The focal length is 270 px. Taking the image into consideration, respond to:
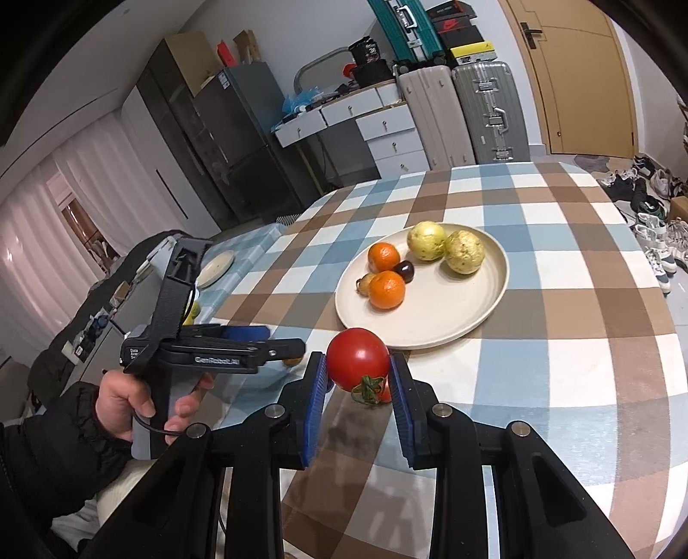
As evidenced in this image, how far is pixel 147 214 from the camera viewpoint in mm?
2317

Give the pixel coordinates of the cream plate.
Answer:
(473, 318)

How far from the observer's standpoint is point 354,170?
210.4cm

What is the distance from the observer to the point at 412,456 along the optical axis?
62mm

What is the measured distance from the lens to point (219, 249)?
3.759 ft

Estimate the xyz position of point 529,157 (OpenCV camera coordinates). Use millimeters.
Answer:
(1025, -833, 1157)

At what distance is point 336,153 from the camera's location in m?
2.065

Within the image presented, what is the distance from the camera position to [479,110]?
108.0 centimetres

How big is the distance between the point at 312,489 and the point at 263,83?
246.3 centimetres

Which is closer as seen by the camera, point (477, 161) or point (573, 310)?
point (573, 310)

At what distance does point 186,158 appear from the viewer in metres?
2.054

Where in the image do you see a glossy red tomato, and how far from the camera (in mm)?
(358, 359), 111 mm

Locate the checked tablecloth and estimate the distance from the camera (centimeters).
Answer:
[559, 301], 20.9 centimeters

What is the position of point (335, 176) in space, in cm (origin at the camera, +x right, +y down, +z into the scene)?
(-19.0, -106.2, 214.9)

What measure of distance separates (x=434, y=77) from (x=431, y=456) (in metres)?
1.642

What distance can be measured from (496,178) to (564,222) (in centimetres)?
20.2

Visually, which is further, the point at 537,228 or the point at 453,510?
the point at 537,228

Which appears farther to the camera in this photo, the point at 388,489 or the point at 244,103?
the point at 244,103

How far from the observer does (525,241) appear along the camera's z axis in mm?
286

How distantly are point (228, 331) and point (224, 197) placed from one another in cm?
264.0
